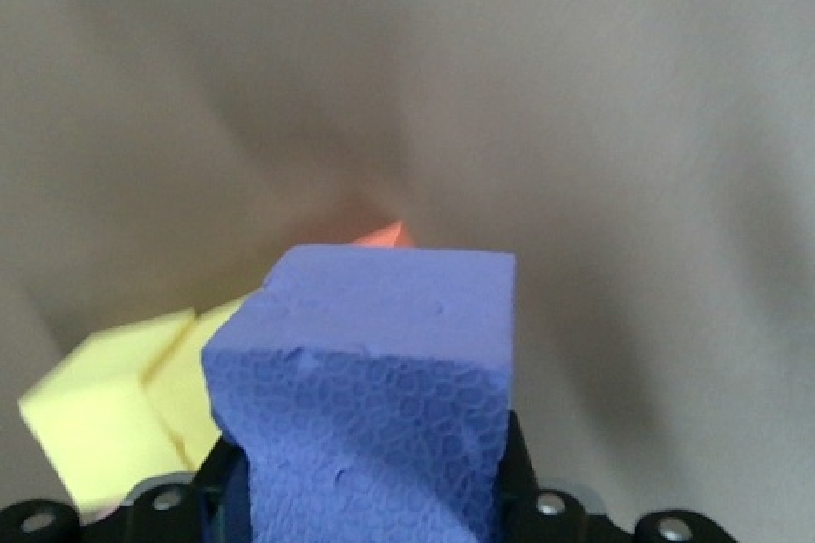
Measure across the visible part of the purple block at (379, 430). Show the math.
Real span ~ 5.5 cm
Edges: (220, 425), (504, 434)
Span in pixels = sqrt((504 - 220)**2 + (434 - 425)**2) = 284 px
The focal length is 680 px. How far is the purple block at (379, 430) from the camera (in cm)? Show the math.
Distance from the camera = focal length * real span / span in pixels = 680 * 5.5 / 284 = 13.2 cm
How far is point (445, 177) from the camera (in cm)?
30.3
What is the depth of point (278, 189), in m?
0.31
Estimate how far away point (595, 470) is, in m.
0.35
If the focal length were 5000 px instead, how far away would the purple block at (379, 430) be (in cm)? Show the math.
Distance from the camera = focal length * real span / span in pixels = 5000 * 5.5 / 284 = 96.8 cm
